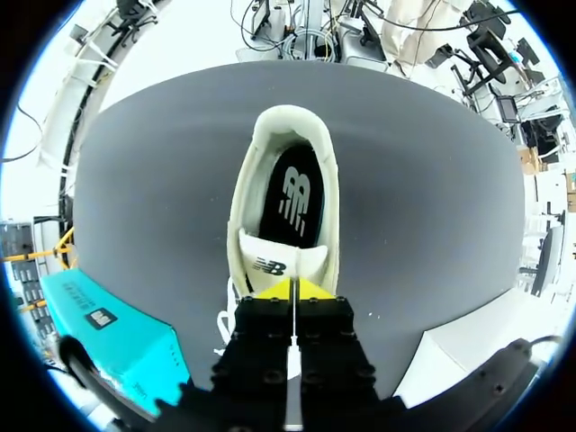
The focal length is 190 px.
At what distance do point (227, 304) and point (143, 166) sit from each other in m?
0.24

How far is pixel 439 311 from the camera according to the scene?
8.14 inches

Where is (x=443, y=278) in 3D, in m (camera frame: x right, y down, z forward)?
(0.225, 0.104, 0.208)

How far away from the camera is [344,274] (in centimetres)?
20.9

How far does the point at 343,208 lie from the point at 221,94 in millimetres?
221

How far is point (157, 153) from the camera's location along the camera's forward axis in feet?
0.70

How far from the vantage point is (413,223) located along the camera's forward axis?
8.23 inches

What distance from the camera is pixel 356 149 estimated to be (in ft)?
0.69

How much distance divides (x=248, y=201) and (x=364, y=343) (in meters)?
0.25

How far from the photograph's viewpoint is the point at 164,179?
8.38 inches

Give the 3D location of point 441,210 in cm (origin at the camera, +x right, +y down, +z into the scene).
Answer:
(20.7, 0.0, 20.9)

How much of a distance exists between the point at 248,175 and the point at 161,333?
26.9 cm

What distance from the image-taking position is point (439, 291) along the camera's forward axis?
0.21m

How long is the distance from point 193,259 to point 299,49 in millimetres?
1118

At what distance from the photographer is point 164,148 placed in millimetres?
214

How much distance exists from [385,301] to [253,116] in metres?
0.29

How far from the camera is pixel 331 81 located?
8.33 inches

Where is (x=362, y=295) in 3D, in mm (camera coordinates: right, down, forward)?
(84, 107, 209)
